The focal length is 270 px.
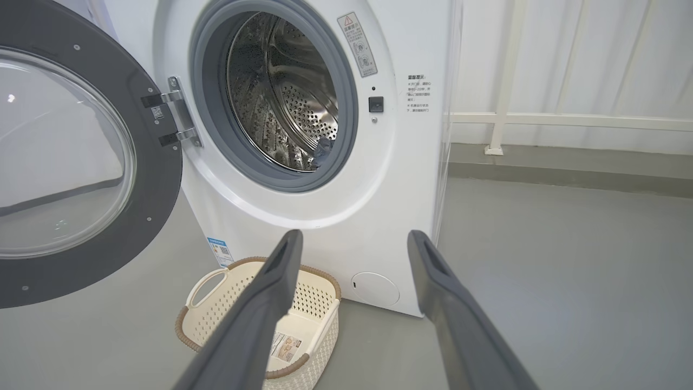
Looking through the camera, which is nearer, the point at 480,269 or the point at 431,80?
the point at 431,80

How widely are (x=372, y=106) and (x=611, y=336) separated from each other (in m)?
0.63

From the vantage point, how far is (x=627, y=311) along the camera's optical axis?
0.53 meters

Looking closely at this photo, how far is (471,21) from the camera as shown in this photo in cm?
89.1

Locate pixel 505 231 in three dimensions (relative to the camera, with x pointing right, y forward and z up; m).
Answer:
(0.488, 0.802, -0.117)

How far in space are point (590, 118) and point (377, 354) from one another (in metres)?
1.06

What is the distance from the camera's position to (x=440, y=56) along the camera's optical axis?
306 mm

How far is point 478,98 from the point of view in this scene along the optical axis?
100.5cm

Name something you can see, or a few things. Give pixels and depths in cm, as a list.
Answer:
- white railing (569, 119): 92.5 cm

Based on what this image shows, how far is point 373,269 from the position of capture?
52.4 cm

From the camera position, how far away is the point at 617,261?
0.65 m

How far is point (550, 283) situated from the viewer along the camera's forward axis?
61.4cm

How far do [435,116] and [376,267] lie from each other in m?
0.31

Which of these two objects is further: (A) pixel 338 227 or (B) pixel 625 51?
(B) pixel 625 51

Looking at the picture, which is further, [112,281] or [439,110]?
[112,281]

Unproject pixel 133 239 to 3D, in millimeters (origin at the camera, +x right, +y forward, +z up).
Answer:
(-391, 480, -86)

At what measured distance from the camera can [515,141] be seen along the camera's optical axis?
1081mm

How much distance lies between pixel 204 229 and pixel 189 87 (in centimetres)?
35.8
